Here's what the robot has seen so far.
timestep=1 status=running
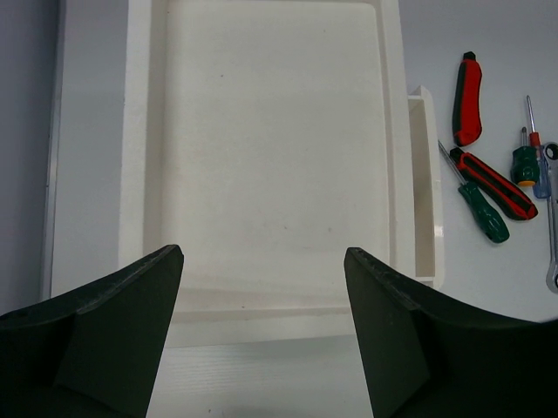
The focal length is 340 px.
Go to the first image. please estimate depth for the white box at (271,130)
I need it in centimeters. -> 24.8 centimeters
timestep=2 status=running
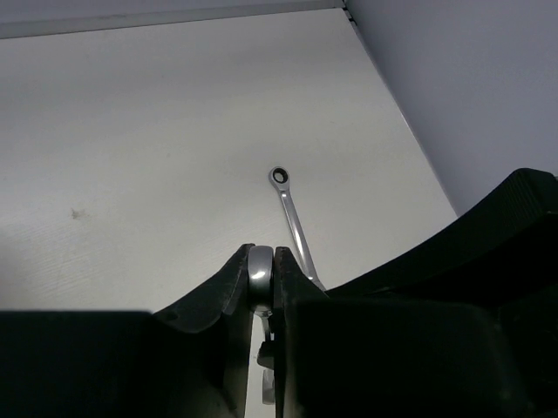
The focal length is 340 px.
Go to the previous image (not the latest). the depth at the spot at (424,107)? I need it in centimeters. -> 43.9 centimeters
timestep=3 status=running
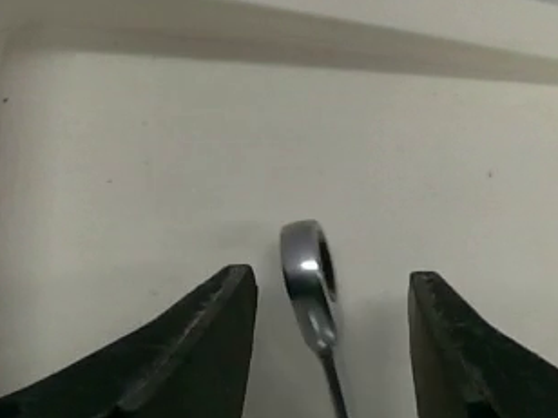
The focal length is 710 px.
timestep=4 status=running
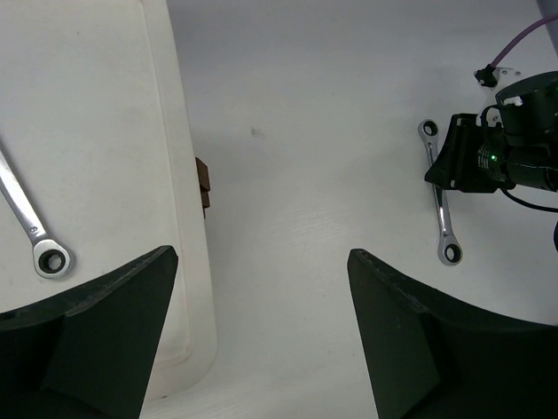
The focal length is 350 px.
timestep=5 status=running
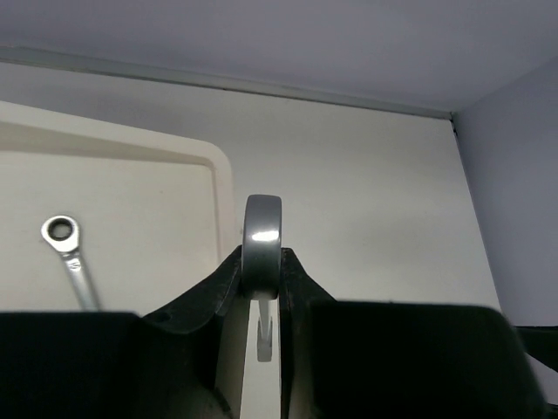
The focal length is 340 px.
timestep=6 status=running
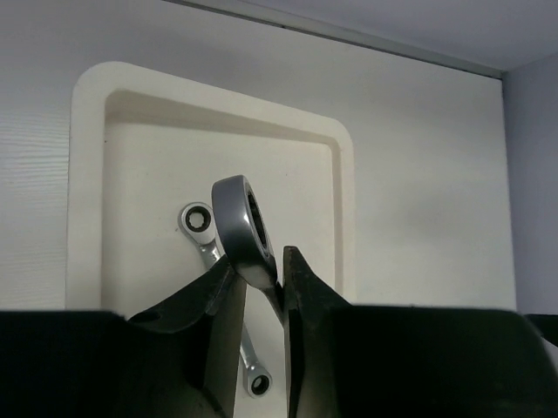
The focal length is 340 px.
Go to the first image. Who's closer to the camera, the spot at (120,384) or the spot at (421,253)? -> the spot at (120,384)
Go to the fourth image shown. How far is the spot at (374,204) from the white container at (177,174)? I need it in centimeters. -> 36.5 centimeters
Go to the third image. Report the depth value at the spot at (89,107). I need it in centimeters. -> 16.4 centimeters
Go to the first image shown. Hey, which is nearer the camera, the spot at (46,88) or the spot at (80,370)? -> the spot at (80,370)
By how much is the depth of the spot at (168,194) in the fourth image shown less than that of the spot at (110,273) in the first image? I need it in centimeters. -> 24.5 centimeters
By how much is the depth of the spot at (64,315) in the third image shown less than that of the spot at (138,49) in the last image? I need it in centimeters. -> 27.2 centimeters
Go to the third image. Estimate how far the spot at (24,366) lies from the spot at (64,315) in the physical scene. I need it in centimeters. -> 1.3 centimeters
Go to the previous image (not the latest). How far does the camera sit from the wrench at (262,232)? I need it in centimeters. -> 11.8 centimeters
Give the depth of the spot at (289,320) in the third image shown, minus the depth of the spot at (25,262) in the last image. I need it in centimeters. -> -19.7 centimeters
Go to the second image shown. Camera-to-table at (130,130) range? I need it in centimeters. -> 47.2 centimeters
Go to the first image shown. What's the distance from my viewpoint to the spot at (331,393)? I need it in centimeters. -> 46.5 centimeters
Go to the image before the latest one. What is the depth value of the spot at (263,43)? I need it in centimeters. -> 54.3 centimeters
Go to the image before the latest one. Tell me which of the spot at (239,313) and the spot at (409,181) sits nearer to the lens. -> the spot at (239,313)
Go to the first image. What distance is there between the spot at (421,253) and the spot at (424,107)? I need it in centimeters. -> 19.5 centimeters
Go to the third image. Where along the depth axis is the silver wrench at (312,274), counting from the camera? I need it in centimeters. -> 16.7 centimeters
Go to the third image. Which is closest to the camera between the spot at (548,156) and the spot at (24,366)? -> the spot at (24,366)
